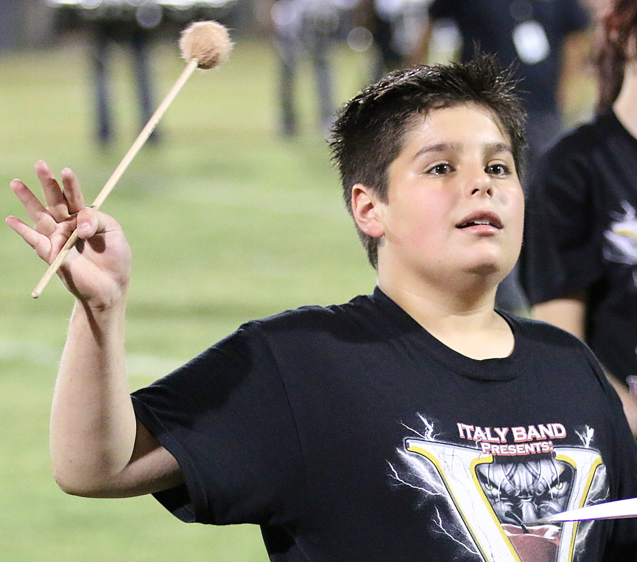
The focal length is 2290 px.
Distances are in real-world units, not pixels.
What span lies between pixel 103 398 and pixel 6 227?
13244 mm

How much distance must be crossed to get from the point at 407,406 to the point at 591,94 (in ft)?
80.9

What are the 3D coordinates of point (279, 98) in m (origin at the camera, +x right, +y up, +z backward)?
(-0.42, 1.95, -24.52)

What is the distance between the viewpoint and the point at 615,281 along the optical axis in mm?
4871

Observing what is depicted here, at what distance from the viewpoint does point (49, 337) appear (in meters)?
11.0

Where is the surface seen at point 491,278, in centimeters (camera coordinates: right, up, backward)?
(27, 0, -355)

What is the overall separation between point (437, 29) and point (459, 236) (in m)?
9.49

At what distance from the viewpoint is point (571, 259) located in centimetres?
492

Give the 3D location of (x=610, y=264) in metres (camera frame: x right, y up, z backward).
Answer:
(0.62, 0.03, -4.86)

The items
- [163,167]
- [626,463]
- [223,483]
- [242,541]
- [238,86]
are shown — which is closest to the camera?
[223,483]

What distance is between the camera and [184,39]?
358 cm

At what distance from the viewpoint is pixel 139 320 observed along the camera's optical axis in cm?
1154

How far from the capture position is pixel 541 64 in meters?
12.1

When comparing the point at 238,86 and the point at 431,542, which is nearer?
the point at 431,542

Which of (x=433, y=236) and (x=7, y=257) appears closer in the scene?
(x=433, y=236)

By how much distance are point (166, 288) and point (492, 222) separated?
946 cm

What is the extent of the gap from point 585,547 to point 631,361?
141 centimetres

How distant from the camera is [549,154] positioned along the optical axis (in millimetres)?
5016

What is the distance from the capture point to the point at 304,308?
354cm

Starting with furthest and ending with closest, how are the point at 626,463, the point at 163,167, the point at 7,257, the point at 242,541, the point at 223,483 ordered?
the point at 163,167
the point at 7,257
the point at 242,541
the point at 626,463
the point at 223,483

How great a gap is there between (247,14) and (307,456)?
40.3 m

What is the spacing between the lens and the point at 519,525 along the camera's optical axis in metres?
3.35

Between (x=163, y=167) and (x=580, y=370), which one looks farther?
(x=163, y=167)
